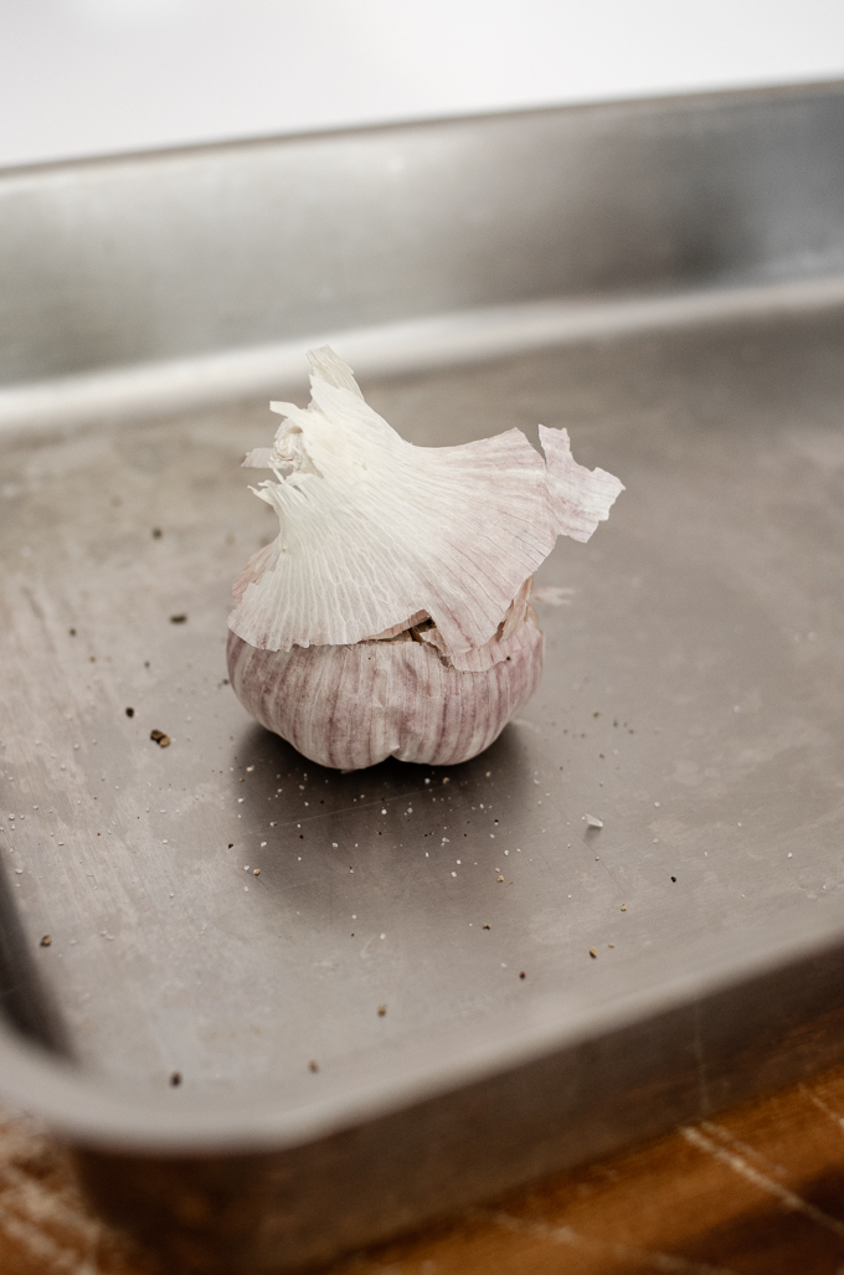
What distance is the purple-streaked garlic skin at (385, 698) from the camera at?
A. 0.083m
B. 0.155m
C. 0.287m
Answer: C
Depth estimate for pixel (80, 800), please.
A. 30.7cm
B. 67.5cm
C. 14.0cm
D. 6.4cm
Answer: A
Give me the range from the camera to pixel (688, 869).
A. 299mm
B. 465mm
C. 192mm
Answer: A
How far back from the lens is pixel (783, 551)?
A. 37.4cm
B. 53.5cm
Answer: A
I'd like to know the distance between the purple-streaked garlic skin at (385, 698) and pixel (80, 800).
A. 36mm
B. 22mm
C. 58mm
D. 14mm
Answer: C
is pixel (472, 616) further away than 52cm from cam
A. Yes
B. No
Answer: B
